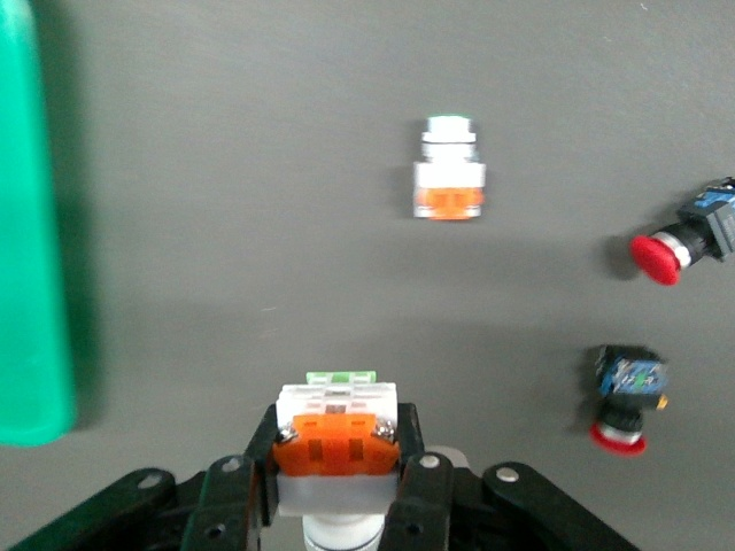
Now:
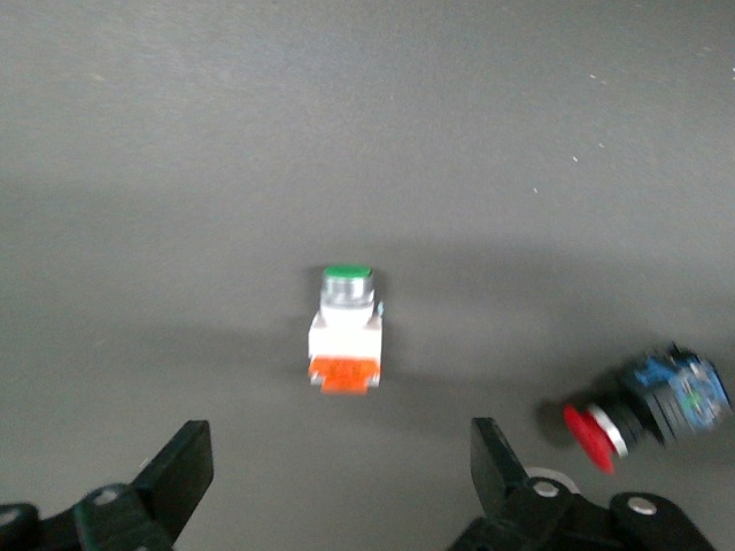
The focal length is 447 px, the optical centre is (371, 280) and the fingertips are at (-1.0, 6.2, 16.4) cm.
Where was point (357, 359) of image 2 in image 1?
[459, 191]
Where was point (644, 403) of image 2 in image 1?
[706, 223]
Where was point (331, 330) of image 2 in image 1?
[436, 165]
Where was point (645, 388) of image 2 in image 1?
[707, 209]
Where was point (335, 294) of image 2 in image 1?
[439, 132]
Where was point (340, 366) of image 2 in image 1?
[444, 199]
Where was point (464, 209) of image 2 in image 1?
[545, 60]
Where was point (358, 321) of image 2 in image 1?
[462, 154]
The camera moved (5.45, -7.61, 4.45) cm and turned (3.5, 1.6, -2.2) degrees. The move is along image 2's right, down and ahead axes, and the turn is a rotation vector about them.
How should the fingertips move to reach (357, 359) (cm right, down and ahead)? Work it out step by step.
In image 1: (459, 191)
Lens distortion: small
Without the rotation = (459, 191) rotated by (-3.5, -1.6, 2.2) degrees = (448, 223)
Disparity in y = 223 - 359 = -136 px
Pixels from centre = 223 - 280 = -57 px
Depth = (focal length * move down - pixels from centre * move ahead) / disparity = (447 * (-7.61) - (-57) * 4.45) / (-136) = (-3401.67 - (-253.65)) / (-136) = -3148.02 / (-136) = 23.1 cm
Right of the camera = (x - centre x) * depth / focal length = (357 - 371) * 23.1 / 447 = -0.7 cm
Down from the camera = (y - centre y) * depth / focal length = (359 - 280) * 23.1 / 447 = 4.1 cm
From the fingertips = (right, down, depth) - fingertips = (-0.7, 4.1, 23.1) - (-1.0, 6.2, 16.4) = (0.3, -2.1, 6.7) cm
Would closing now pinch that exact spot? no
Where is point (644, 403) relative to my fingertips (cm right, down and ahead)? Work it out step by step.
In image 1: (706, 223)
Lens distortion: small
Without the rotation = (706, 223) rotated by (-3.5, -1.6, 2.2) degrees = (687, 264)
Disparity in y = 264 - 403 = -139 px
Pixels from centre = 264 - 280 = -16 px
Depth = (focal length * move down - pixels from centre * move ahead) / disparity = (447 * (-7.61) - (-16) * 4.45) / (-139) = (-3401.67 - (-71.2)) / (-139) = -3330.47 / (-139) = 24.0 cm
Right of the camera: about 14.9 cm
Down from the camera: about 6.7 cm
From the fingertips = (right, down, depth) - fingertips = (14.9, 6.7, 24.0) - (-1.0, 6.2, 16.4) = (15.9, 0.5, 7.6) cm
Would closing now pinch that exact spot? no
